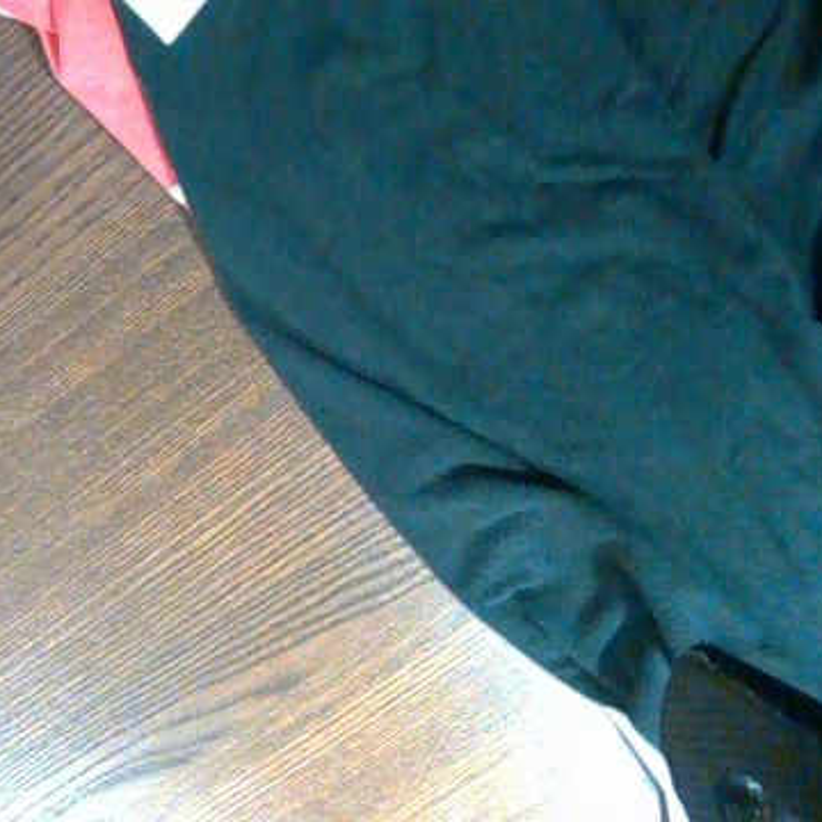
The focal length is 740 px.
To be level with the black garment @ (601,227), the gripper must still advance 17 cm.
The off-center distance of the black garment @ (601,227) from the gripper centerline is 9 cm to the right.
